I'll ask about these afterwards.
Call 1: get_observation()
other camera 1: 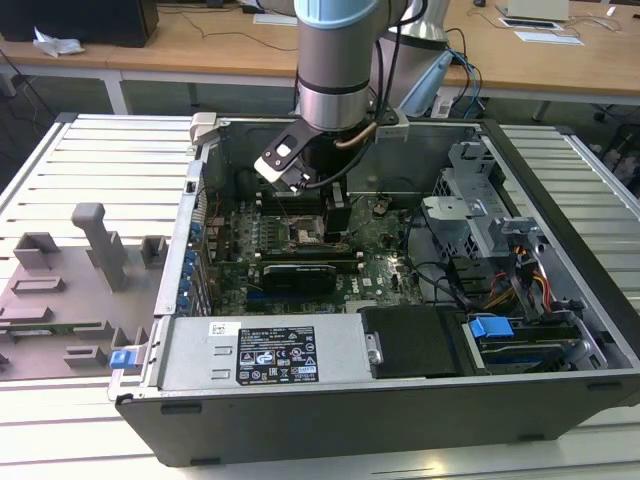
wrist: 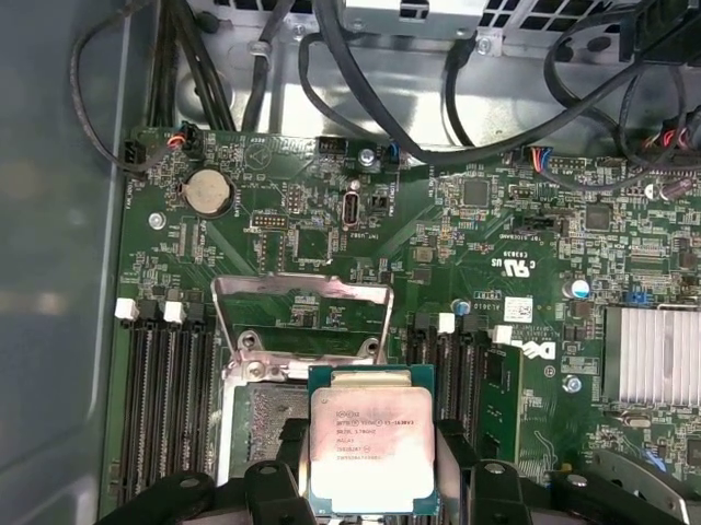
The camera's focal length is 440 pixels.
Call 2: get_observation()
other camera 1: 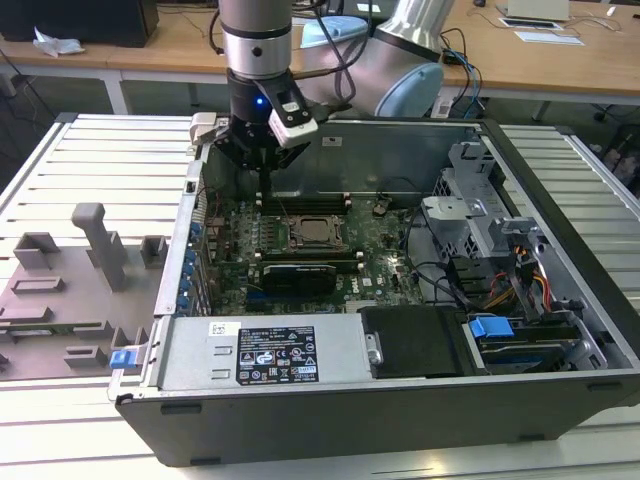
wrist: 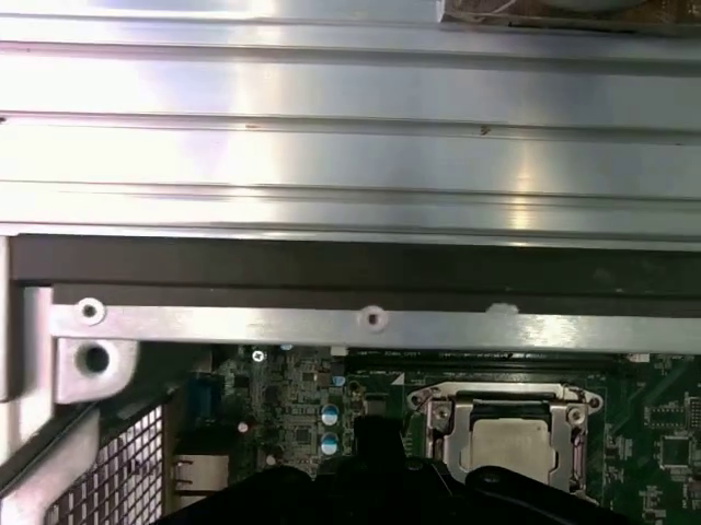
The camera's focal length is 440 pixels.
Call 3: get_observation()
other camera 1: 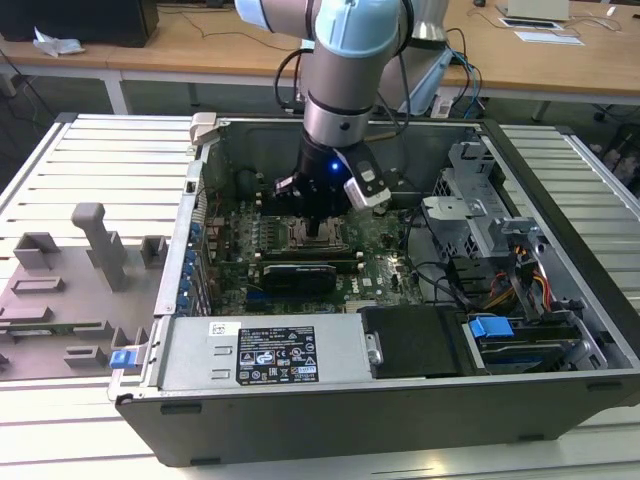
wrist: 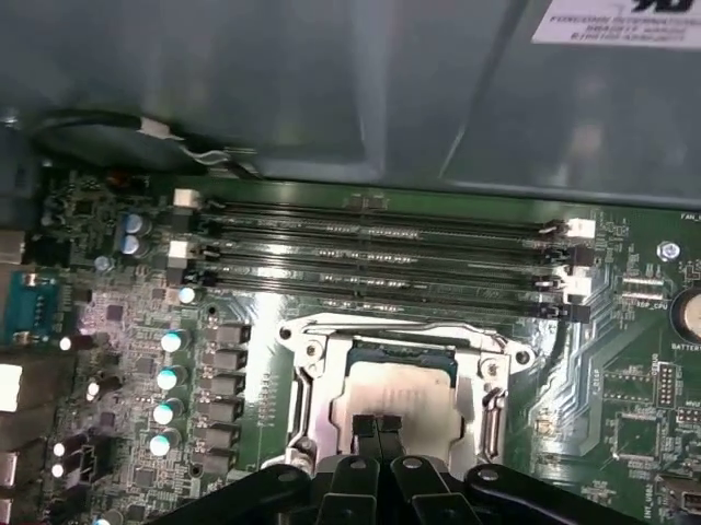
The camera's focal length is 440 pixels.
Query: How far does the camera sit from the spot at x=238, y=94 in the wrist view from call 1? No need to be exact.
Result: 9 in
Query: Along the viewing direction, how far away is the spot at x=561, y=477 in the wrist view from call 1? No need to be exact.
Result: 4 in
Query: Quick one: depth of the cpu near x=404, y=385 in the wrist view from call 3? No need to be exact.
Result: 6 in
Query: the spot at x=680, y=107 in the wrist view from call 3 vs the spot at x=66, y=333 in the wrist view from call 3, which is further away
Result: The spot at x=66, y=333 in the wrist view from call 3
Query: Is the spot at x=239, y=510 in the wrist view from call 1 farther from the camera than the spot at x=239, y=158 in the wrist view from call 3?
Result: Nope
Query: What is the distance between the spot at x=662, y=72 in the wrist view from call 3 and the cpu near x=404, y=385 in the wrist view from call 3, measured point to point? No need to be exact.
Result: 5 in
